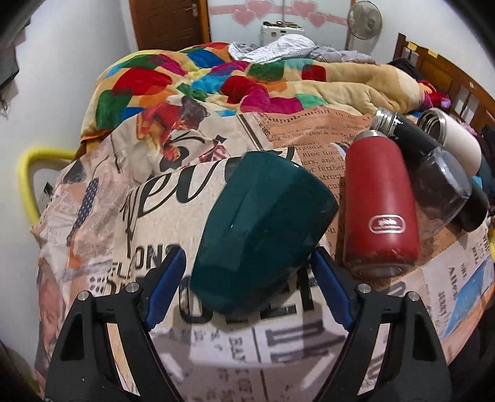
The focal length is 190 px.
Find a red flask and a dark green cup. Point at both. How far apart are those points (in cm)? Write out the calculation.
Red flask: at (380, 237), depth: about 9.1 cm
Dark green cup: at (272, 212), depth: about 8.3 cm
Difference in the image plane: about 6.9 cm
Depth difference = 9.1 - 8.3 = 0.8 cm
Total distance = sqrt(difference in the image plane^2 + depth difference^2) = sqrt(6.9^2 + 0.8^2) = 6.9 cm
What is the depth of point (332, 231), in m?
0.157
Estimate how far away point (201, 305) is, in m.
0.126
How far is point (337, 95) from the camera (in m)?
0.444
